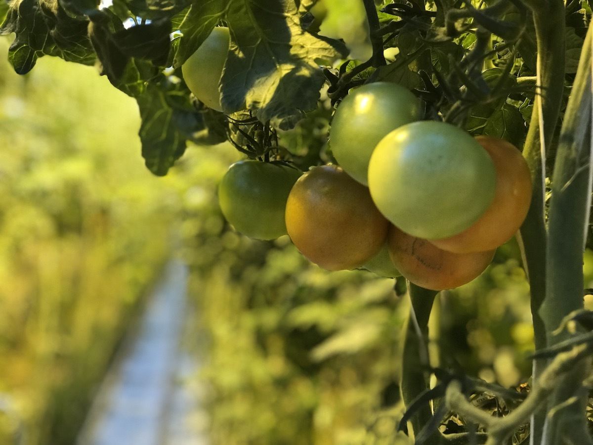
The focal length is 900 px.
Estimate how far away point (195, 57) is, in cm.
62.3
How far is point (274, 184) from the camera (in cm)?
67.4
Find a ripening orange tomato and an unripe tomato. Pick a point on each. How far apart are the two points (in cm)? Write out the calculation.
Ripening orange tomato: at (501, 203), depth ~ 50.6 cm
Unripe tomato: at (431, 179), depth ~ 47.5 cm
Gap in the image plane ~ 4.6 cm
Depth gap = 50.6 - 47.5 = 3.1 cm
Total distance = sqrt(gap in the image plane**2 + depth gap**2) = sqrt(4.6**2 + 3.1**2) = 5.5 cm
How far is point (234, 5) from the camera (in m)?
0.586
